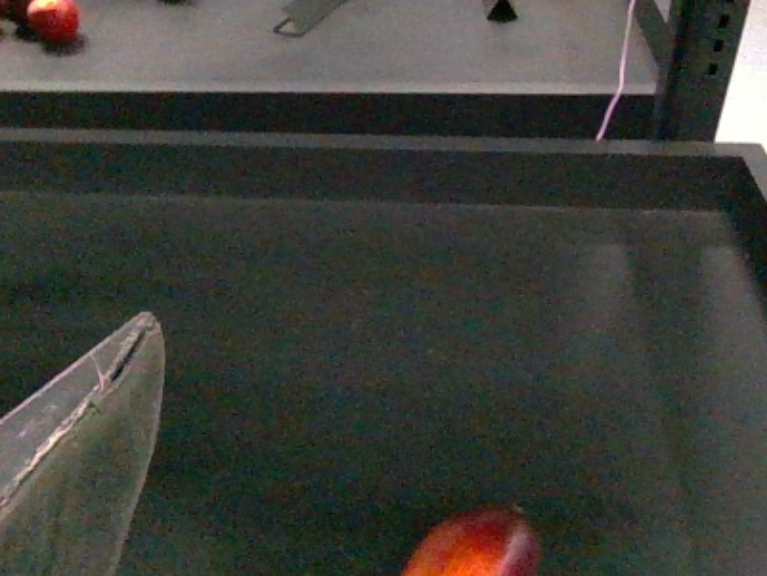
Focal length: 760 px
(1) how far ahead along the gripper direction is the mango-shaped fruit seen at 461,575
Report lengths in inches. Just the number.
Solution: 7.3
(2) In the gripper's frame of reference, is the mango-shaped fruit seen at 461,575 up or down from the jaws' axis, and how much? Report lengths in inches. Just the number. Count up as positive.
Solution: -13.6
